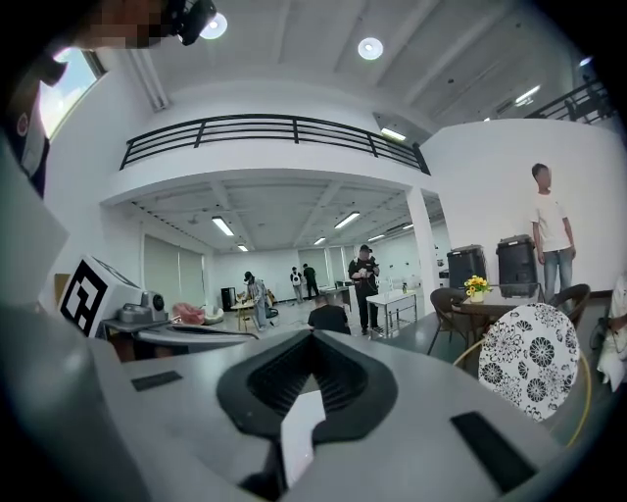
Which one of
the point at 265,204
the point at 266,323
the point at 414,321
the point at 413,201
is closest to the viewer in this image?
the point at 414,321

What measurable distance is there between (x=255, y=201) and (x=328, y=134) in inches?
72.13

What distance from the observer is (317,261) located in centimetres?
526.6

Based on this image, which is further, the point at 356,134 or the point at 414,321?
the point at 356,134

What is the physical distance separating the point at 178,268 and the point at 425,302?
5.786m

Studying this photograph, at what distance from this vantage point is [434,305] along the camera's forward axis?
1.050 m

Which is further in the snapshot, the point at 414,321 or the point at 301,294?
the point at 301,294

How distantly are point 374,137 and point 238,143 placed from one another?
104.51 inches

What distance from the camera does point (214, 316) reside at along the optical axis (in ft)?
12.225

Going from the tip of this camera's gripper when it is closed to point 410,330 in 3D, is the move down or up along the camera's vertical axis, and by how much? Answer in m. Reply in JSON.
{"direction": "down", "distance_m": 0.983}

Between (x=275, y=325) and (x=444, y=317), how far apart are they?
137.55 inches

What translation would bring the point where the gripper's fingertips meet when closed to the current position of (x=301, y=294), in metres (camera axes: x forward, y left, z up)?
(4.836, 0.419, -1.277)

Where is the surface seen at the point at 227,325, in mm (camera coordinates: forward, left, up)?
(3453, 2316, -1868)

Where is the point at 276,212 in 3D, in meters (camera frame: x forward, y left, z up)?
(3.265, 0.849, 0.997)

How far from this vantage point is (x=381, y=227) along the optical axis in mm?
5103

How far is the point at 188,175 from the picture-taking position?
131.6 centimetres

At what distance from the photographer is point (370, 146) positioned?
7.830 feet

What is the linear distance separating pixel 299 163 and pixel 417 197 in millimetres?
2165

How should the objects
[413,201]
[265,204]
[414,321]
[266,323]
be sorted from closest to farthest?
1. [414,321]
2. [413,201]
3. [265,204]
4. [266,323]

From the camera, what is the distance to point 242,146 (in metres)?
1.538

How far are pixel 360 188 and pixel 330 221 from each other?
1.586 metres

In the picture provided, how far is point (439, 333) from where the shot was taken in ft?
4.428

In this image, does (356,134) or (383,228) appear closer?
(356,134)

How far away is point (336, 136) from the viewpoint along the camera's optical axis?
2222 mm

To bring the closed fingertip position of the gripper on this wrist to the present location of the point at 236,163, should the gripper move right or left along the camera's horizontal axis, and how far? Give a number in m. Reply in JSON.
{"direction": "left", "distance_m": 0.923}

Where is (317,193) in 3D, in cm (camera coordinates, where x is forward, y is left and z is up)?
(274.4, -8.1, 120.6)

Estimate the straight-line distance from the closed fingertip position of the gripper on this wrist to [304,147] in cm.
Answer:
228.6
